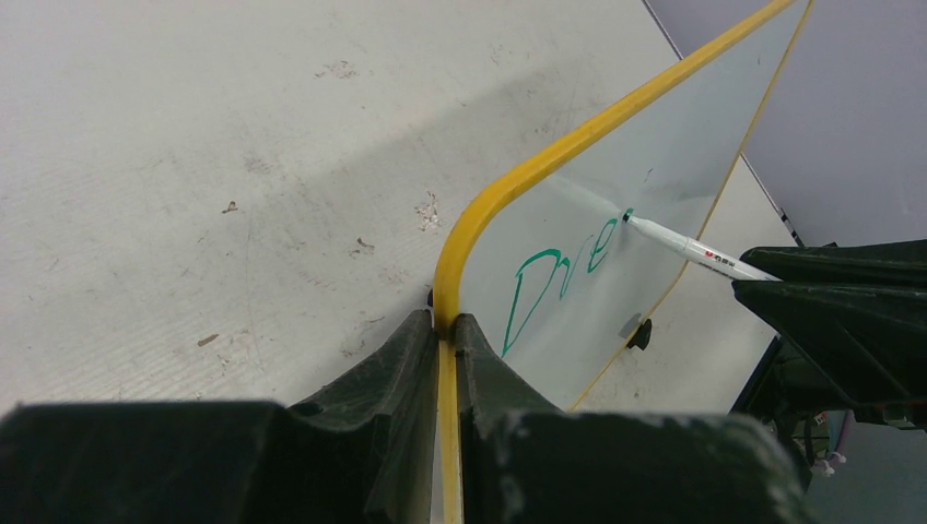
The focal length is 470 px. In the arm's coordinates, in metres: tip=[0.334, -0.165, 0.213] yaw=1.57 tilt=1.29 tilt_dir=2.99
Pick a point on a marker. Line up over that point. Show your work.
Marker: at (677, 242)
Spot straight below the gripper: (309, 386)
Error right in the picture ≈ 0.126 m
Error up in the picture ≈ 0.057 m
Picture right, in the arm's axes = (cos(yaw), sin(yaw)) = (cos(1.57), sin(1.57)) = (0.001, 1.000)
Picture up, in the arm's axes = (-sin(yaw), cos(yaw)) = (-1.000, 0.001)
Move = error right × picture right + error up × picture up = 0.126 × (0.001, 1.000) + 0.057 × (-1.000, 0.001) = (-0.057, 0.126) m
Goal = tip + move = (0.334, -0.165) + (-0.057, 0.126) = (0.277, -0.039) m
Distance to move = √((-0.057)² + 0.126²) = 0.138 m
Lined up before moving (within 0.02 m)? 0.138 ≥ 0.02, so no
